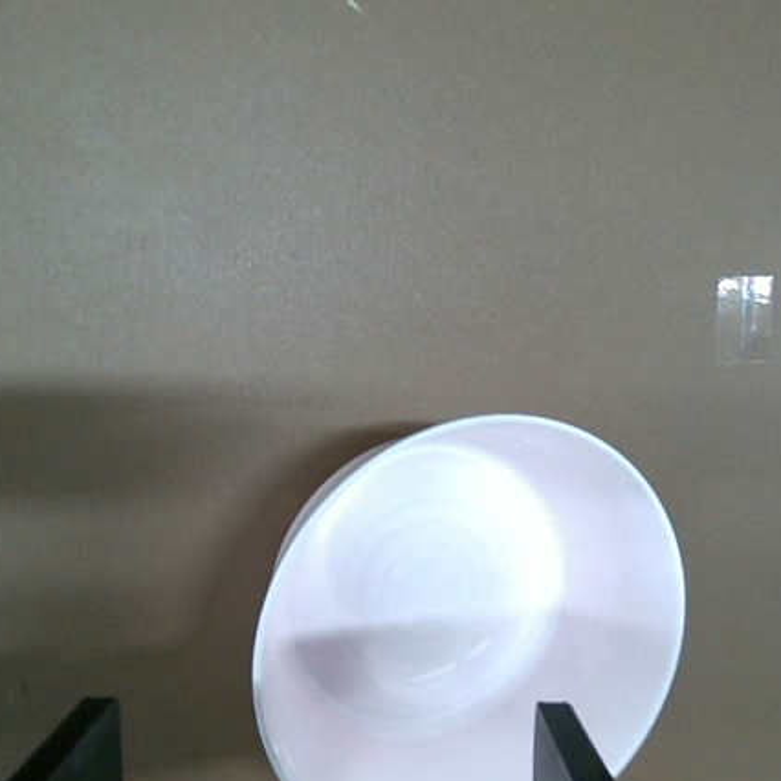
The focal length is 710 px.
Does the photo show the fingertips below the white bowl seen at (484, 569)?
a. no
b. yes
b.

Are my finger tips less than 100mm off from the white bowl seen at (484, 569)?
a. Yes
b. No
a.

